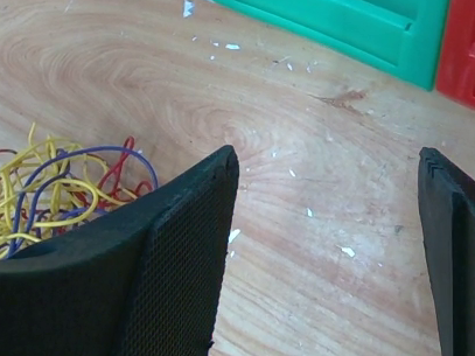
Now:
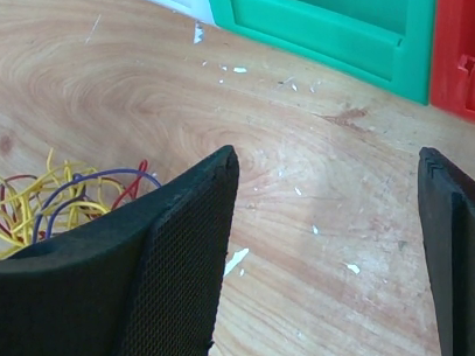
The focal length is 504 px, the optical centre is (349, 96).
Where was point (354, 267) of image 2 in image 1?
[348, 251]
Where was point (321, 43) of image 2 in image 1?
[324, 24]
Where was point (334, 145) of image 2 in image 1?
[330, 127]
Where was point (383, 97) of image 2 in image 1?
[382, 80]
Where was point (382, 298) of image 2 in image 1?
[377, 281]
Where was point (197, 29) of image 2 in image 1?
[187, 2]
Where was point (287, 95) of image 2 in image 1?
[282, 74]
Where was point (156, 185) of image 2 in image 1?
[144, 163]
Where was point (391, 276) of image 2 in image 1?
[387, 260]
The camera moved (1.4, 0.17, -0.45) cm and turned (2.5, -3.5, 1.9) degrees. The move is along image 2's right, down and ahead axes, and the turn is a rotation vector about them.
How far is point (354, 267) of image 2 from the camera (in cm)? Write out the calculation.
Match in image 1: (348, 251)
Lens distortion: small
Corrected for the turn = (348, 251) rotated by (-2.5, 3.5, -1.9) degrees = (385, 275)
Shift in x = 385 - 354 = 31 px
Pixels from centre = 385 - 349 = 36 px
Depth = (focal length · move right - pixels from centre · move ahead) / shift = (504 · 1.4 - 36 · (-0.45)) / 31 = (705.6 - (-16.2)) / 31 = 721.8 / 31 = 23.3 cm
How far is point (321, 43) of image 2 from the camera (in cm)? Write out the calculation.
Match in image 1: (324, 24)
Lens distortion: small
Corrected for the turn = (324, 24) rotated by (-2.5, 3.5, -1.9) degrees = (353, 47)
Shift in x = 353 - 321 = 32 px
Pixels from centre = 353 - 349 = 4 px
Depth = (focal length · move right - pixels from centre · move ahead) / shift = (504 · 1.4 - 4 · (-0.45)) / 32 = (705.6 - (-1.8)) / 32 = 707.4 / 32 = 22.1 cm
